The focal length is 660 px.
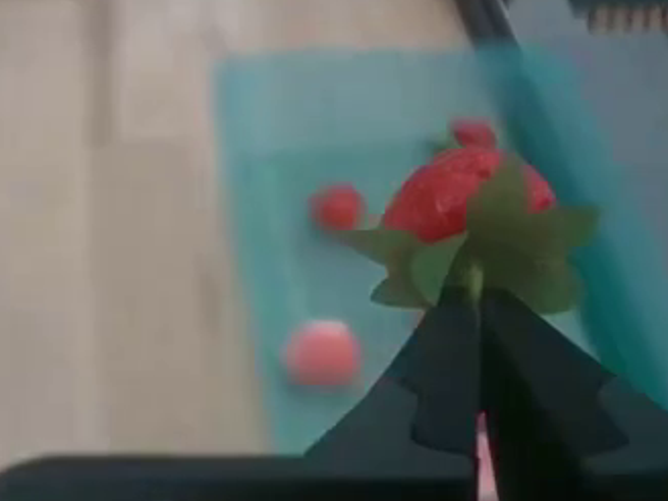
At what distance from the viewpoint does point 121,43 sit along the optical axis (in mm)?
375

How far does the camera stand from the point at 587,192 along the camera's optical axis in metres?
0.34

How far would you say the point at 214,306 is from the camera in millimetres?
317

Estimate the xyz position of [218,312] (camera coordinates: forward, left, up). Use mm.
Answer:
(316, 53, -29)

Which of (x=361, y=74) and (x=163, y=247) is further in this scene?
(x=361, y=74)

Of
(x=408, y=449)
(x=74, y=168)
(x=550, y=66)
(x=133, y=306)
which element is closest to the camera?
(x=408, y=449)

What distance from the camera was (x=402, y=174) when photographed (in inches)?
14.58

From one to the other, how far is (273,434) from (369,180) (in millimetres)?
145

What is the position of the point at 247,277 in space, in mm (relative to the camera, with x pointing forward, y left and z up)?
(327, 41, -13)

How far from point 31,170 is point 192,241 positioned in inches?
3.34

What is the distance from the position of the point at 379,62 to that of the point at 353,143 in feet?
0.22

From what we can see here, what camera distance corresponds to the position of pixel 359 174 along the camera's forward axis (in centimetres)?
36.5

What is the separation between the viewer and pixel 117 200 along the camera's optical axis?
0.33 metres

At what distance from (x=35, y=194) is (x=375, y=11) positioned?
0.23 m

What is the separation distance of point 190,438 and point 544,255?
21.3 cm

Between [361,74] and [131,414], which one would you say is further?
[361,74]

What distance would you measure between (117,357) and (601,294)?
23.8cm

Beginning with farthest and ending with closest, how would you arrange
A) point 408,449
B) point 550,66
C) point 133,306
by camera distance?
1. point 550,66
2. point 133,306
3. point 408,449

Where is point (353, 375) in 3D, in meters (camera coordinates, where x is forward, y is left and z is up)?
(0.313, -0.010, -0.058)

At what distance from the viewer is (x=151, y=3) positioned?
393mm

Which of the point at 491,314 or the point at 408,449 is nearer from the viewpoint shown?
the point at 408,449

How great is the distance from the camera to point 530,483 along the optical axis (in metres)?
0.07

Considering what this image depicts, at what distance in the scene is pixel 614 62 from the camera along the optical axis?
1691 millimetres
